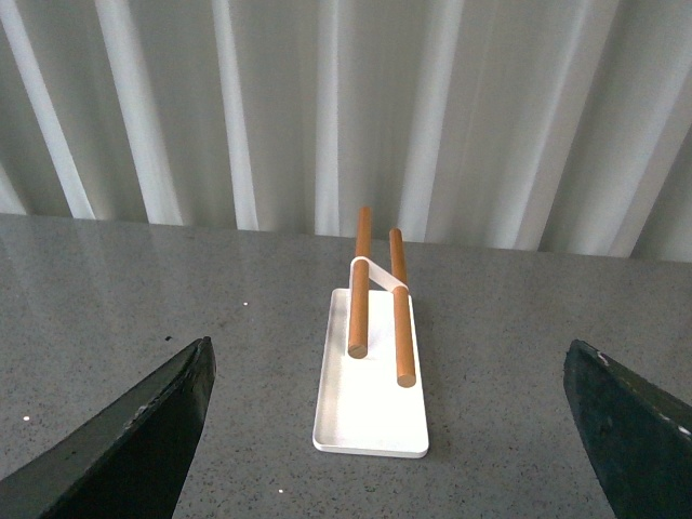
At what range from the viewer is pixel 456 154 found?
658 mm

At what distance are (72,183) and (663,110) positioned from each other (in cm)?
90.7

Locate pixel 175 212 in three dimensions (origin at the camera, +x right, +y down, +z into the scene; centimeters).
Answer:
(-29.3, -9.3, 74.0)

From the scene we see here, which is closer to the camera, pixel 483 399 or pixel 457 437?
pixel 457 437

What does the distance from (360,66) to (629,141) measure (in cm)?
40.8

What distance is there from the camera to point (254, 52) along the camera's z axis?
58.7cm

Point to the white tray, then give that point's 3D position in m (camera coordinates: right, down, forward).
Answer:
[368,415], at (0.022, 0.145, 0.419)

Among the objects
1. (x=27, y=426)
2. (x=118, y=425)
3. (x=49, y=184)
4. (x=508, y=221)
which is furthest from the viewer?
(x=49, y=184)

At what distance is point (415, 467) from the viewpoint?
377mm

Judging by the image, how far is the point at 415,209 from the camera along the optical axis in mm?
714

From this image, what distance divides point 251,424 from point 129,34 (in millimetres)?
533

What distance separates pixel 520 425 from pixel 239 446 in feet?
0.886

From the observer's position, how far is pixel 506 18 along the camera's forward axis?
1.835ft

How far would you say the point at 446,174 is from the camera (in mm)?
673

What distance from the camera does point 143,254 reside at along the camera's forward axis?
669mm

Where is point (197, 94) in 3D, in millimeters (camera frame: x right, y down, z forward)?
(-230, -266, 663)

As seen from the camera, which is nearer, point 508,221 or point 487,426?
point 487,426

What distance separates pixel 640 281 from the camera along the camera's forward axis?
0.663 metres
